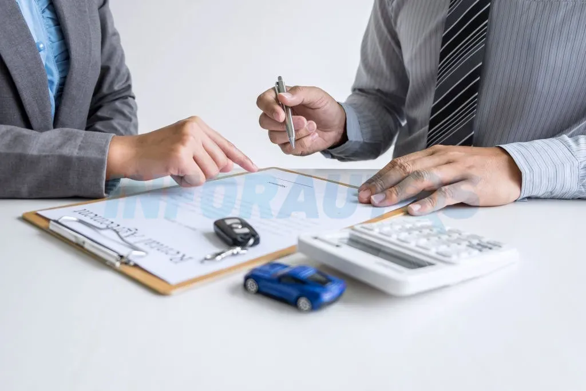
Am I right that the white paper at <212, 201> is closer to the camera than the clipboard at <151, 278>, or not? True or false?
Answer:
false
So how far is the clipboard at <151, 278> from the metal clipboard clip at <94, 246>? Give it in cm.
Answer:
about 7.6 centimetres
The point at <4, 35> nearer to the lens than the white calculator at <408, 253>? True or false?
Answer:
false
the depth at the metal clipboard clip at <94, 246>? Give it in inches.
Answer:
about 27.1 inches
